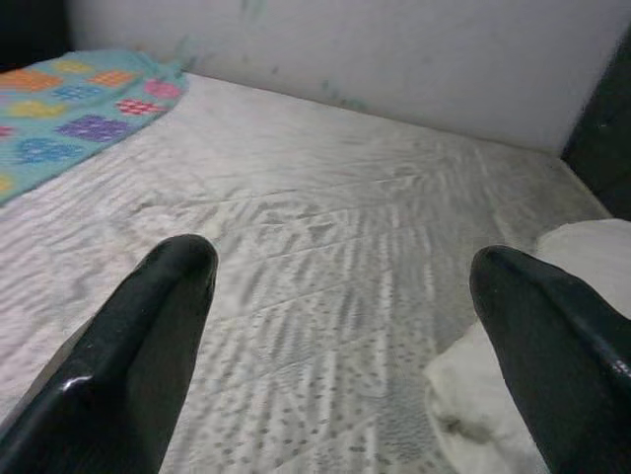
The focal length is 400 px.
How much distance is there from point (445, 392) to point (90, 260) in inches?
19.59

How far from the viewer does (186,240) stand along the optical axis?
9.1 cm

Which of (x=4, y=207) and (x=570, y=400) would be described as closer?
(x=570, y=400)

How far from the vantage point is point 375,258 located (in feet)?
2.264

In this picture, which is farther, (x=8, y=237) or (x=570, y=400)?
(x=8, y=237)

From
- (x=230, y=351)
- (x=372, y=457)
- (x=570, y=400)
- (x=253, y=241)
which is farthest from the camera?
(x=253, y=241)

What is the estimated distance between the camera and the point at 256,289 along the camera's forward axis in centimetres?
57.4

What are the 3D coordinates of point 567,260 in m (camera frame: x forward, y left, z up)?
(0.575, -0.351, -0.037)

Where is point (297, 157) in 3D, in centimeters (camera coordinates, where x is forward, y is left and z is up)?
(97.1, 5.7, 18.5)

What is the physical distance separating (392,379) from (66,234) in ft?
1.691

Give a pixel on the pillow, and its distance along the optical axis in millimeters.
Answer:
[583,247], 606 millimeters

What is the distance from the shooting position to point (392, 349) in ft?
1.737

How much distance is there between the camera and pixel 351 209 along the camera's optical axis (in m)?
0.813

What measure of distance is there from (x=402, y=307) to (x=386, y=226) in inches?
8.71

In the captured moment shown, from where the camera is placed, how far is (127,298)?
0.224 feet

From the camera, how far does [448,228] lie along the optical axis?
0.826 m

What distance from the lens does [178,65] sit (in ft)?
4.460

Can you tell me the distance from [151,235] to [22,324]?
0.215m
